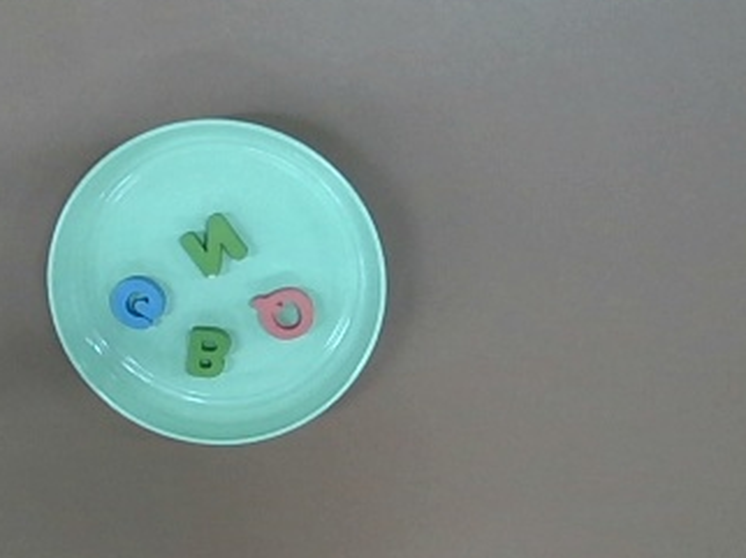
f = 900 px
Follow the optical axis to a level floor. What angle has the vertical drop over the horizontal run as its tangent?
around 74°
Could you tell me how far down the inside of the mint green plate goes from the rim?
around 0.02 meters
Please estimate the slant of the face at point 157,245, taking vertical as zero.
around 89°
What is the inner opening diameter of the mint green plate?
around 0.19 meters
